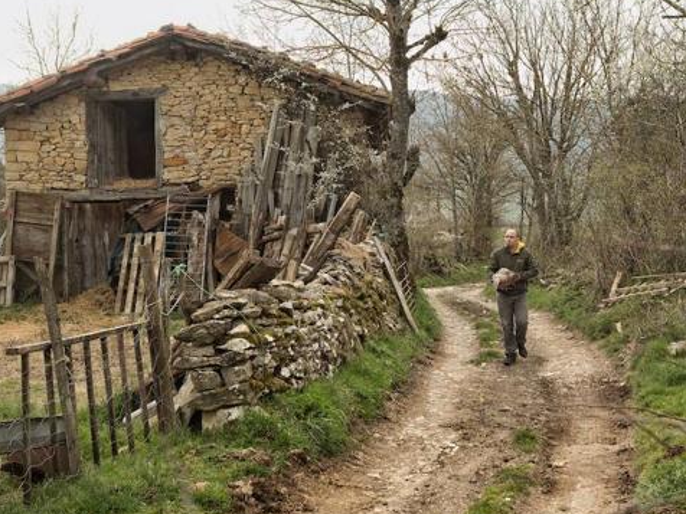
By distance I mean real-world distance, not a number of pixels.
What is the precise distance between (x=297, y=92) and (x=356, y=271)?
4828 mm

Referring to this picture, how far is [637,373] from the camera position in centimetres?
863

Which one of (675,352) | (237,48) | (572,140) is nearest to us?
(675,352)

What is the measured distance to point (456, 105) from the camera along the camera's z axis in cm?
2749

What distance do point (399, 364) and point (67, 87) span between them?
912 centimetres

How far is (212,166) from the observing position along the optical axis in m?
14.3

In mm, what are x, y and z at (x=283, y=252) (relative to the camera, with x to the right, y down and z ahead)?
(-1013, -73, 12507)

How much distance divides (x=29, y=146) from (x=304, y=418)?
10689mm

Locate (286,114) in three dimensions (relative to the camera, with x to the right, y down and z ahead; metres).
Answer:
(-1.09, -2.74, 14.17)

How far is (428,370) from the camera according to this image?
407 inches

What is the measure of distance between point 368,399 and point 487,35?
16.7 meters

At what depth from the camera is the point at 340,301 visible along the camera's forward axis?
9.29m

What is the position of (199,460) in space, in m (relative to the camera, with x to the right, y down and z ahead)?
(-1.12, 1.58, 5.75)

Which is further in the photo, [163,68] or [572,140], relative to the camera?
[572,140]

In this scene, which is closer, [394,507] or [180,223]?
[394,507]

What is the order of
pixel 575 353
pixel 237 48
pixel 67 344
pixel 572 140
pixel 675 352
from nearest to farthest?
pixel 67 344
pixel 675 352
pixel 575 353
pixel 237 48
pixel 572 140

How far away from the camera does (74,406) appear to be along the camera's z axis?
5289 millimetres

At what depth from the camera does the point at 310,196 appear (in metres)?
14.0

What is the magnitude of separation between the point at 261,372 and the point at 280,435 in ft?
2.31

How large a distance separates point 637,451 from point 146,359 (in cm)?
640

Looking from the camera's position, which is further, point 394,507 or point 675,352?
point 675,352

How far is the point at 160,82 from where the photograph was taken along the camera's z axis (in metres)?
14.5

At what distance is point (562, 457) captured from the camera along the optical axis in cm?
643
